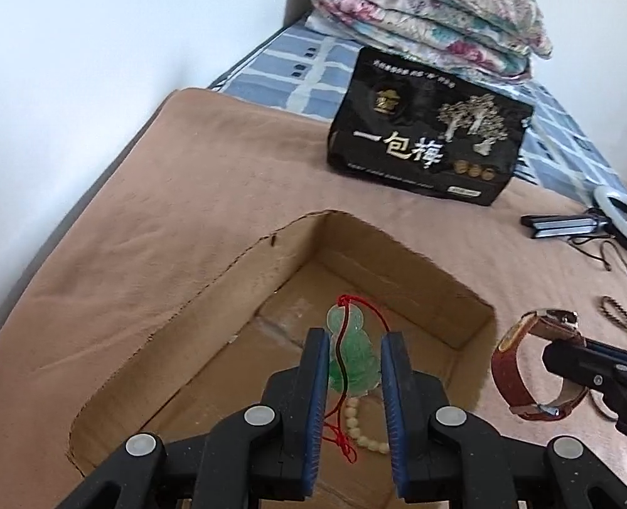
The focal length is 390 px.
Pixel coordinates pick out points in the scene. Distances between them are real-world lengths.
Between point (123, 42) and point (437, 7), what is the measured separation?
35.24 inches

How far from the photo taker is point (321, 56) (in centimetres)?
82.4

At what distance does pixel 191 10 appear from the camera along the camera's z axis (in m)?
0.443

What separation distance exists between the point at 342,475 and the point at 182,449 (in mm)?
184

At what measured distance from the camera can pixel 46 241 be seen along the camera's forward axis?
0.994 feet

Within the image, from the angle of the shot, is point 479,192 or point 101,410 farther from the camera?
point 479,192

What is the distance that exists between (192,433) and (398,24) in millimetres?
1067

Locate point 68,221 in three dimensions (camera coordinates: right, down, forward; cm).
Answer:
(-24.4, -3.1, 32.6)

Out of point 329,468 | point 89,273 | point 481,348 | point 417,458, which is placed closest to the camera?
point 417,458

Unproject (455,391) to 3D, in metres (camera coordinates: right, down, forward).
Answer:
(0.100, 0.100, 0.253)

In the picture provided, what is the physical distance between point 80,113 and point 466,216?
0.453 metres

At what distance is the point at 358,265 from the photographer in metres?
0.324

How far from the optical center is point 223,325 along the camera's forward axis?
0.261 m

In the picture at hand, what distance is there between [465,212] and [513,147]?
10.6 cm

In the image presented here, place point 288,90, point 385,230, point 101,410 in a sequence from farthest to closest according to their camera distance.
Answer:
point 288,90 > point 385,230 > point 101,410

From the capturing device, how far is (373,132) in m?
0.418

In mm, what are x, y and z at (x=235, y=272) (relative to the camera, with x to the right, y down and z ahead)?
(-52, 12, 251)

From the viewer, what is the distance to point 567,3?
1073mm

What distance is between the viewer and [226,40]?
2.035ft

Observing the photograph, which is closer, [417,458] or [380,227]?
[417,458]

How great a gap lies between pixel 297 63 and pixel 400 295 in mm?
643

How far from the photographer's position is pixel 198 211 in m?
0.366

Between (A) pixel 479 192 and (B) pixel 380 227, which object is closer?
(B) pixel 380 227
